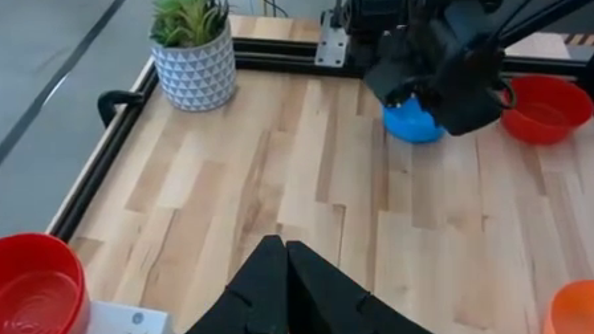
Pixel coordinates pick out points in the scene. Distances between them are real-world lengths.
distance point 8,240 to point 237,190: 13 inches
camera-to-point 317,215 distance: 23 inches
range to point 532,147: 26 inches
